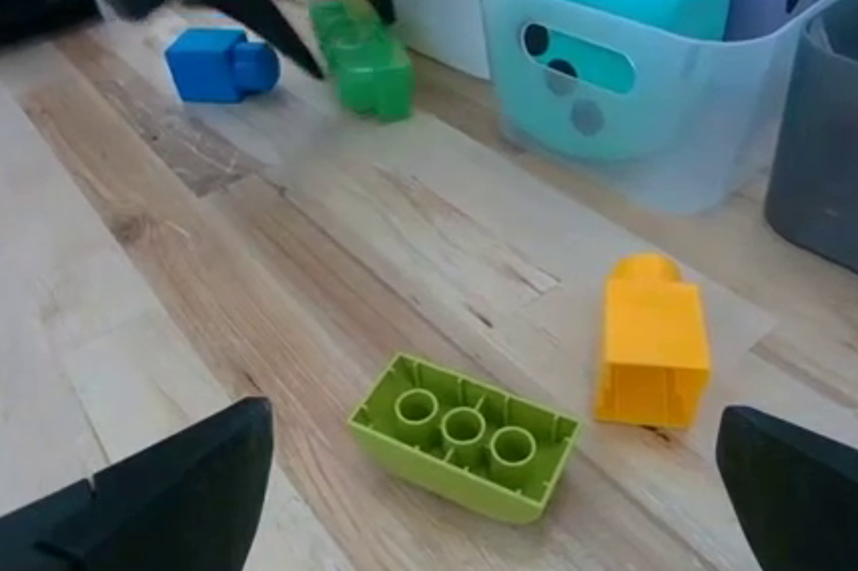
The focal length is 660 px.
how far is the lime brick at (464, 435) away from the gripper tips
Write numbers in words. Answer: Nine centimetres
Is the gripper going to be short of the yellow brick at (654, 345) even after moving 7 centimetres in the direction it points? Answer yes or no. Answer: Yes
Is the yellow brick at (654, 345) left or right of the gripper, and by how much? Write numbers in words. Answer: Five centimetres right
